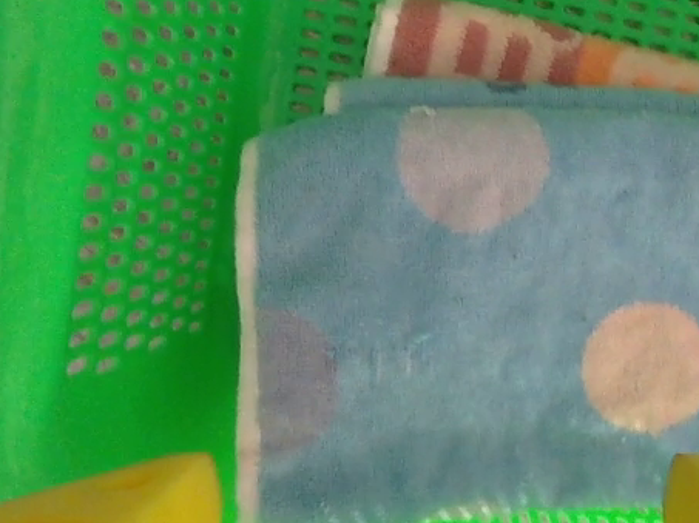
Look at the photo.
### Test item: indicate whether the towel near x=516, y=295 is located left or right of the gripper. Tell me briefly.
Going by the photo, right.

### Test item: indicate whether the green basket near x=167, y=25 is located left or right of the gripper. Tell me briefly.
Going by the photo, left.

### What's the forward offset of the towel near x=516, y=295 from the fingertips along the tool axis? Answer in cm. Tell me briefly.
About 9.7 cm, forward only.

